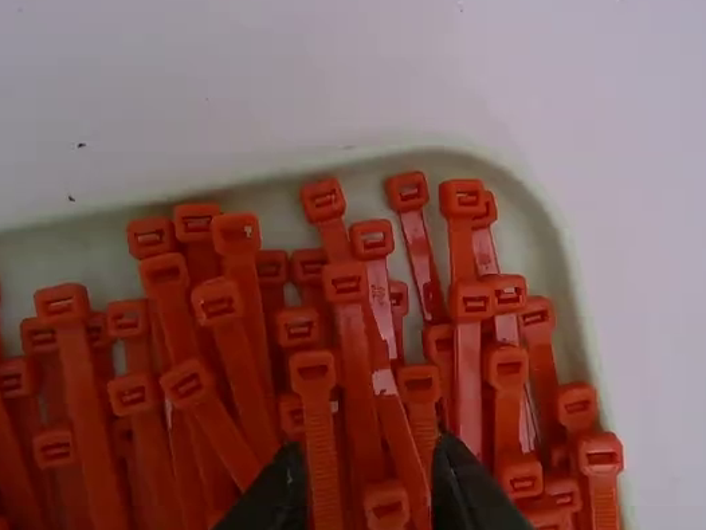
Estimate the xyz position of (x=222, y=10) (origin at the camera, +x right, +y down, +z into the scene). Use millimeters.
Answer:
(-33, -64, 132)

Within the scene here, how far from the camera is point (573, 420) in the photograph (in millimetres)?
118

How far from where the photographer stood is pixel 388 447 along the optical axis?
0.115 metres

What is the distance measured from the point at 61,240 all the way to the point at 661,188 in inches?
5.99

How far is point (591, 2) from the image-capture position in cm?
14.2

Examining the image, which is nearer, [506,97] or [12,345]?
[12,345]

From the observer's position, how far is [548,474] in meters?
0.119

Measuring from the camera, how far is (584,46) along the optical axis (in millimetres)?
141

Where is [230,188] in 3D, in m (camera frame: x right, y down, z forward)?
(-0.028, -0.017, 0.120)

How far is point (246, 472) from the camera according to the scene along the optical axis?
10.9cm

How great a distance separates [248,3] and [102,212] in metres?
0.063

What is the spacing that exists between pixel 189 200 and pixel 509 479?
94 millimetres

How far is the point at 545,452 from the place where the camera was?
0.123 meters

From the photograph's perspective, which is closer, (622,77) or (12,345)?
(12,345)

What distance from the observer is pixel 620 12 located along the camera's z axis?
143 millimetres

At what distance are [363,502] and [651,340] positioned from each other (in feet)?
0.288

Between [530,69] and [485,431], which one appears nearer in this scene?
[485,431]

